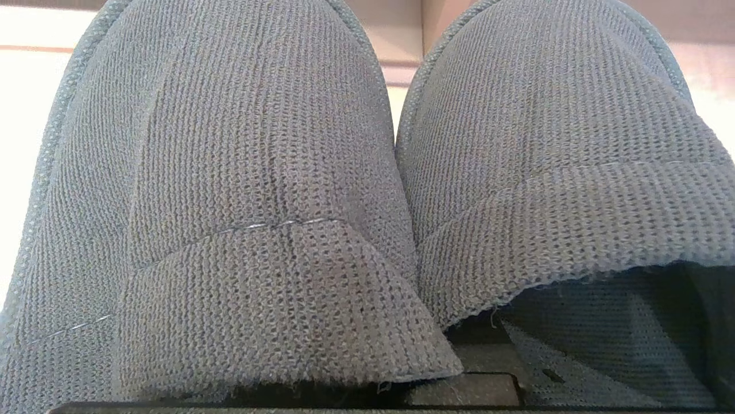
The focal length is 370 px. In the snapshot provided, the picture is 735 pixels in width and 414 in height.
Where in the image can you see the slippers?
[368,189]

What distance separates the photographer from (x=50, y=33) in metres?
0.632

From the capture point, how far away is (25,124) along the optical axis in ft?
2.183
